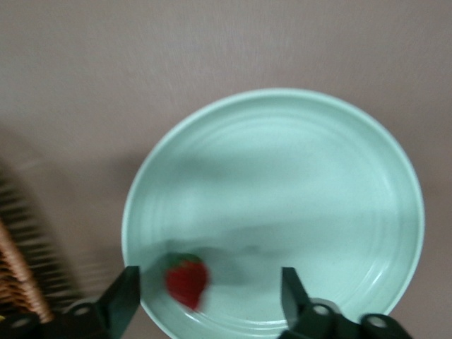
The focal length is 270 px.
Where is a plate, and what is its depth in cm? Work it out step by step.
Position in the image: (296, 176)
Edge pixels: (122, 244), (418, 182)
Apparent size = sqrt((418 - 122)^2 + (244 - 182)^2) = 302 px
Real size ≈ 19.1 cm
Depth = focal length * real size / apparent size = 270 * 19.1 / 302 = 17.1 cm
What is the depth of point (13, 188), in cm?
18.9
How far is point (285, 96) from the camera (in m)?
0.158
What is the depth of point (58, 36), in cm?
17.0
